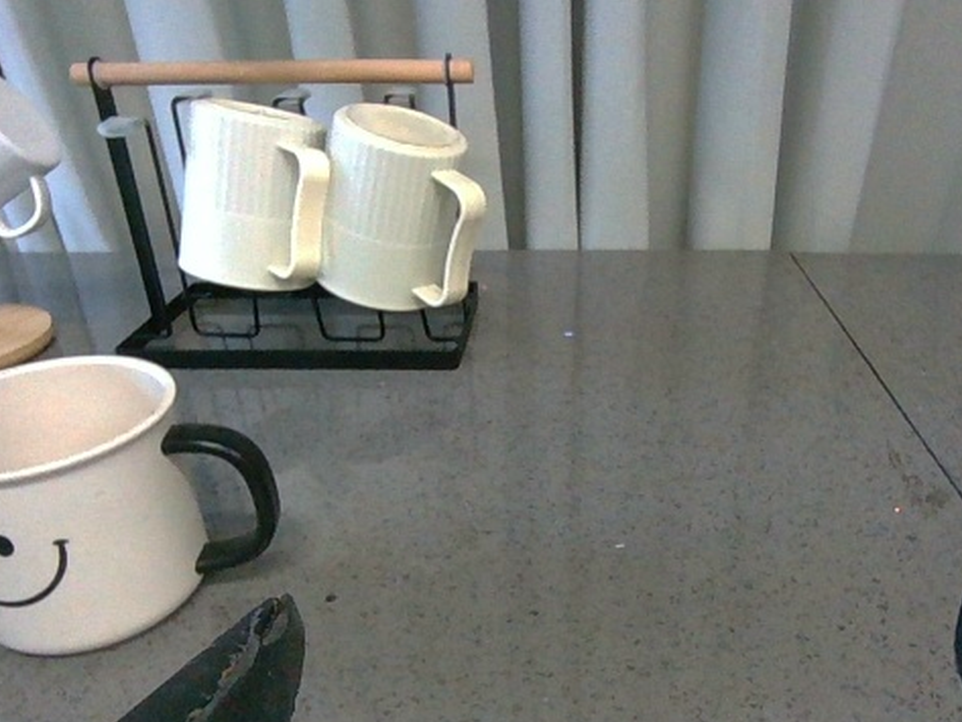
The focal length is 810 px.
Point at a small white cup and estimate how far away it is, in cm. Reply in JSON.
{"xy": [257, 161], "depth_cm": 44.6}
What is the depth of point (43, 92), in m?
0.674
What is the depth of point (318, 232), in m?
0.457
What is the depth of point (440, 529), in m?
0.371
